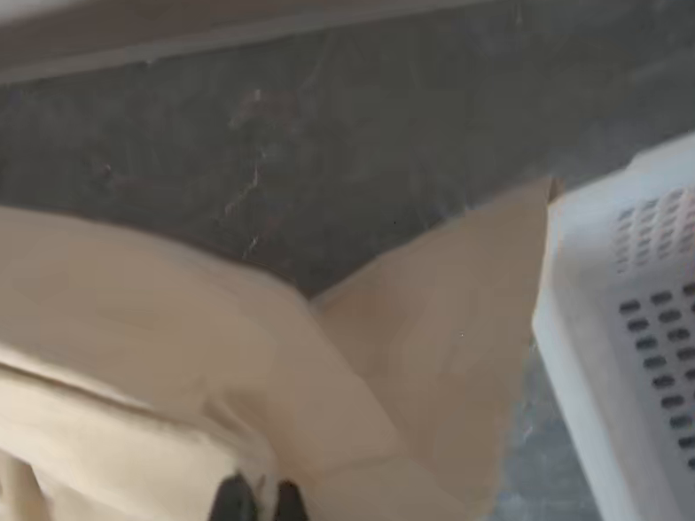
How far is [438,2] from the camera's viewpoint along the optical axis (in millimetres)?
386

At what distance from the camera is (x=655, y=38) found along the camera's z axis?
38.2cm

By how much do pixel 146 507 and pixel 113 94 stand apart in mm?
433

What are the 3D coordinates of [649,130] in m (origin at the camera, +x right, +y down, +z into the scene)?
(0.177, -0.075, 0.378)

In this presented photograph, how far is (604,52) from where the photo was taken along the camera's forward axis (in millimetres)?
389

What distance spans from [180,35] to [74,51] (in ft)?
0.334

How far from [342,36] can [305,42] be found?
30 mm

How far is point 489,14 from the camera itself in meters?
0.406

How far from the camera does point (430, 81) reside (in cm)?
41.5

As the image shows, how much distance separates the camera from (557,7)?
397mm

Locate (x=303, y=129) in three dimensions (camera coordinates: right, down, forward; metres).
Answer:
(-0.035, -0.092, 0.435)

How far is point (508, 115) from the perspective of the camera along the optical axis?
39.9 cm

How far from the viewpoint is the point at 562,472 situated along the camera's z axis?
0.374m

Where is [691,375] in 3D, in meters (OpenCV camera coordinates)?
(0.173, 0.051, 0.346)

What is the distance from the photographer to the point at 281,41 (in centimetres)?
44.6
